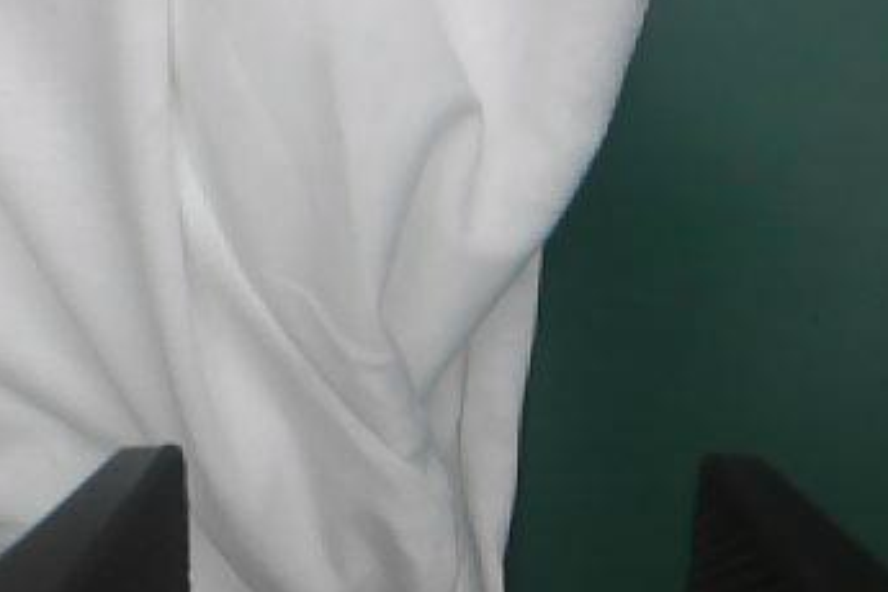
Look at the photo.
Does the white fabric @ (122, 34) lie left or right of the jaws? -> That's left.
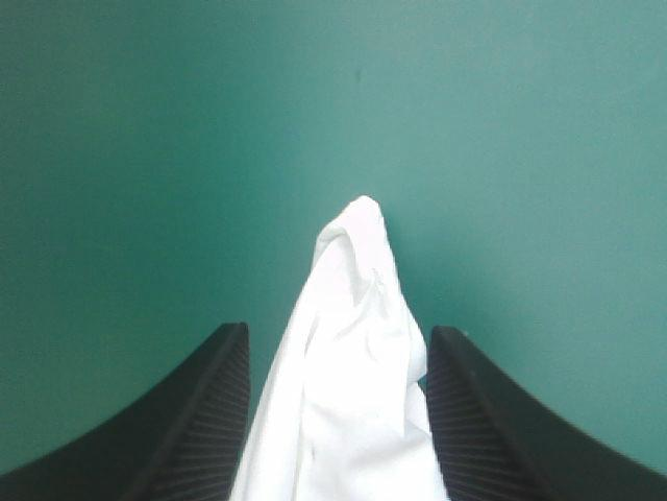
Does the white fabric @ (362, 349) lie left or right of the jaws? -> That's right.
